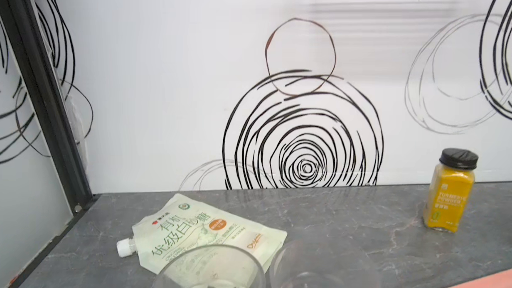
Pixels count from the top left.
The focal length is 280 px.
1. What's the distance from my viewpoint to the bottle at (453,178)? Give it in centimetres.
37.3 centimetres
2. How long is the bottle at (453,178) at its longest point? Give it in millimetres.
111 millimetres
